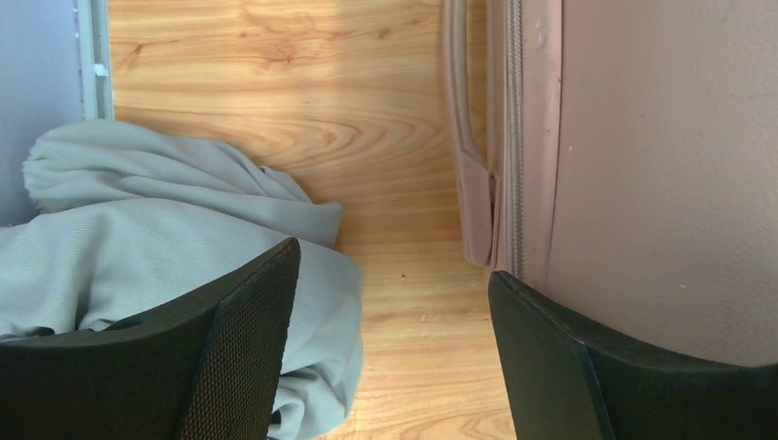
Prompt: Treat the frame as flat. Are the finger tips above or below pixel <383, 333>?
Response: above

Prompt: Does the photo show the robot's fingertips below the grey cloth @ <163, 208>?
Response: yes

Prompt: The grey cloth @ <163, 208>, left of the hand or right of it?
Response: left

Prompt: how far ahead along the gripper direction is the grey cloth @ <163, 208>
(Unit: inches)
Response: 1.6

